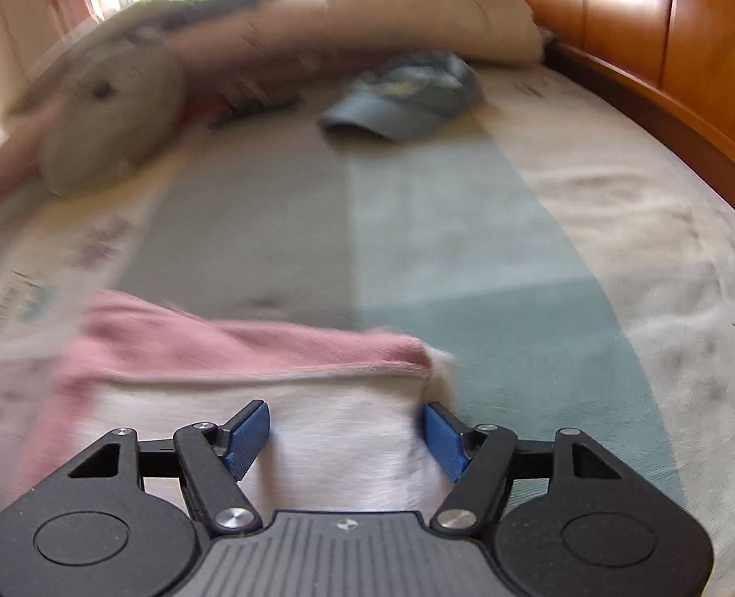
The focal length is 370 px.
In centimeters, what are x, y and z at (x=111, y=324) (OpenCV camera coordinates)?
(-16.2, 1.4, 19.9)

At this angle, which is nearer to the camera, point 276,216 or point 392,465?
point 392,465

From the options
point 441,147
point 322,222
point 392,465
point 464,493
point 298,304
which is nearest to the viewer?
point 464,493

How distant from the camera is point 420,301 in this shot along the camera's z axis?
0.246 meters

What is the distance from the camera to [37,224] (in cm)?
46.5

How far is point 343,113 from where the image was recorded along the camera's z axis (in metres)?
0.433

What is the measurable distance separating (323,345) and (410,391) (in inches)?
2.03

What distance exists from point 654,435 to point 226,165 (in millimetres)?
507

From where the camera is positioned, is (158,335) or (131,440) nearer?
(131,440)

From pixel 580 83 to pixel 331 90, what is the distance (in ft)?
1.703

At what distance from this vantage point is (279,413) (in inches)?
6.27

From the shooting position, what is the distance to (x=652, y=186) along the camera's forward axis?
32.1cm

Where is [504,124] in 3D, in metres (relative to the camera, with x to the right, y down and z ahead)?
(0.182, -0.231, 0.438)

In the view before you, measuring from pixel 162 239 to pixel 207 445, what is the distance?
33.2cm

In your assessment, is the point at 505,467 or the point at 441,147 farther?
the point at 441,147

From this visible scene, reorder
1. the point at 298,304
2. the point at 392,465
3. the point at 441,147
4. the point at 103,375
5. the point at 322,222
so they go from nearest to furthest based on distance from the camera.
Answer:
1. the point at 392,465
2. the point at 103,375
3. the point at 298,304
4. the point at 322,222
5. the point at 441,147

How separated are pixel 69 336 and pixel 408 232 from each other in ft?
1.052

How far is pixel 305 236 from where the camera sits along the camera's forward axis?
309mm

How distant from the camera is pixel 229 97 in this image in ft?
1.794

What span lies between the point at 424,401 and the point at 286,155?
37.5cm

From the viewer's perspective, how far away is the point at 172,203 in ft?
1.298

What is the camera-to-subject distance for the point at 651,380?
178 mm

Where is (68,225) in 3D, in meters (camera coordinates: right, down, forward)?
(-0.452, -0.121, 0.433)
